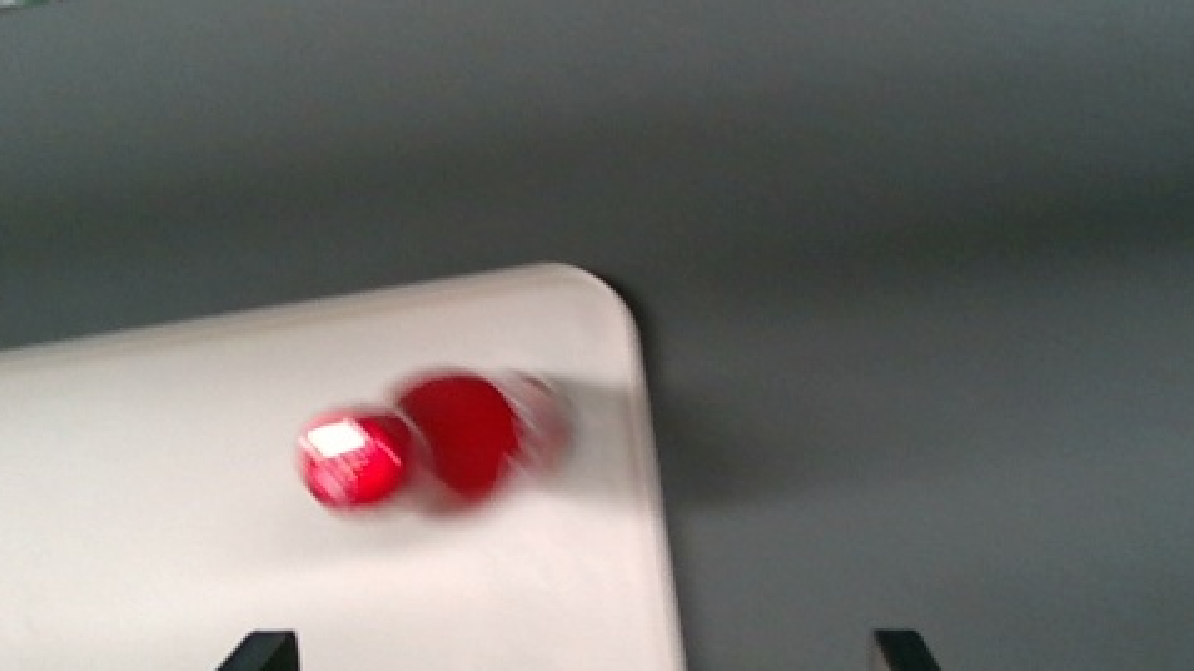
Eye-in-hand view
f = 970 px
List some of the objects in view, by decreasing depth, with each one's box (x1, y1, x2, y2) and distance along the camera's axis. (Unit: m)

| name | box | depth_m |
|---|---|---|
| red ball | [395, 373, 521, 503] | 0.329 |
| red ball | [298, 411, 416, 508] | 0.293 |

